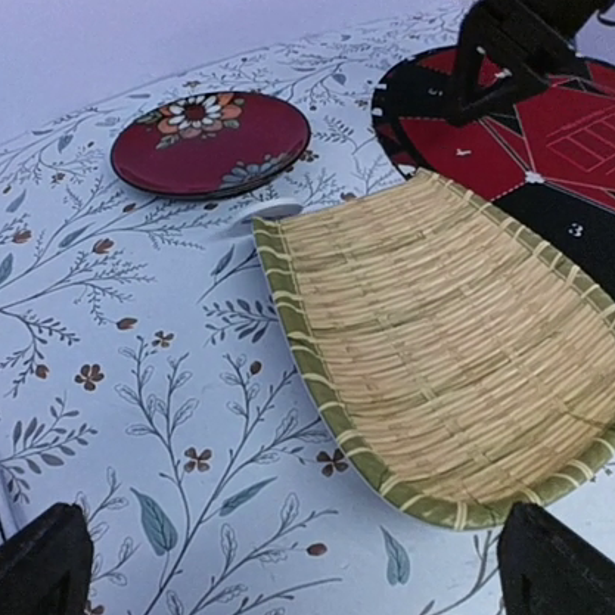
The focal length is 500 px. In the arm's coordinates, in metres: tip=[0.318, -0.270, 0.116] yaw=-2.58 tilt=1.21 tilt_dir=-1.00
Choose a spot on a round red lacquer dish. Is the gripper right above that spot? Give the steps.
Round red lacquer dish: pixel (217, 143)
Spot straight below the gripper: (301, 605)
Error right in the image ≈ -0.065 m
Error up in the image ≈ 0.325 m
Image right, in the arm's axes = (cos(yaw), sin(yaw)) = (cos(-2.58), sin(-2.58)) = (-0.846, -0.533)
Image up, in the arm's axes = (-sin(yaw), cos(yaw)) = (0.533, -0.846)
Move = error right × image right + error up × image up = -0.065 × (-0.846, -0.533) + 0.325 × (0.533, -0.846) = (0.228, -0.240) m
New position = tip + move = (0.318, -0.270) + (0.228, -0.240) = (0.546, -0.510) m
Distance to move = √(0.228² + (-0.240)²) = 0.331 m
Lined up (within 0.02 m)? 0.331 ≥ 0.02, so no
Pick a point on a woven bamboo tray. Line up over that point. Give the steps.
Woven bamboo tray: pixel (477, 375)
Spot straight below the gripper: (301, 605)
Error right in the image ≈ 0.089 m
Error up in the image ≈ 0.105 m
Image right, in the arm's axes = (cos(yaw), sin(yaw)) = (cos(-2.58), sin(-2.58)) = (-0.846, -0.533)
Image up, in the arm's axes = (-sin(yaw), cos(yaw)) = (0.533, -0.846)
Move = error right × image right + error up × image up = 0.089 × (-0.846, -0.533) + 0.105 × (0.533, -0.846) = (-0.019, -0.136) m
New position = tip + move = (0.318, -0.270) + (-0.019, -0.136) = (0.299, -0.406) m
Distance to move = √((-0.019)² + (-0.136)²) = 0.137 m
Already lined up (within 0.02 m)? 0.137 ≥ 0.02, so no
